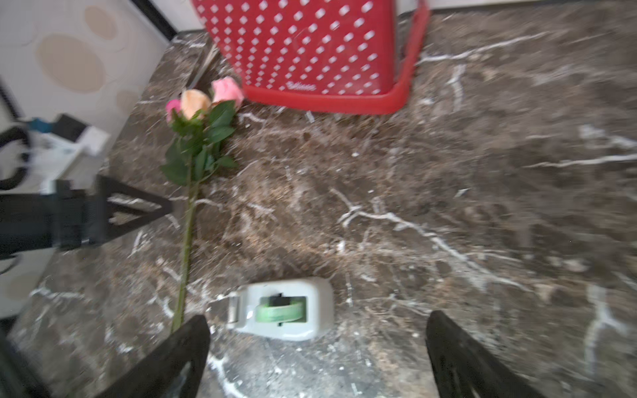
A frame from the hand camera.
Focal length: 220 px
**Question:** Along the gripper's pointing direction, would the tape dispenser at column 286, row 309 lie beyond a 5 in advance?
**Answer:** Nope.

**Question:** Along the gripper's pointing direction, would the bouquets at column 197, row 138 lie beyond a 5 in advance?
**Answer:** Yep.

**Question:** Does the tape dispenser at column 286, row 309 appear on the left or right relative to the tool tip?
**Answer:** Left.

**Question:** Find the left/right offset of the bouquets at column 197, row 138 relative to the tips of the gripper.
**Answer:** 21.0 cm to the left.

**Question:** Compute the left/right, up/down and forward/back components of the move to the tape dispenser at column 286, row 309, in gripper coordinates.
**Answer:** 3.2 cm to the left, 10.5 cm down and 9.0 cm forward.

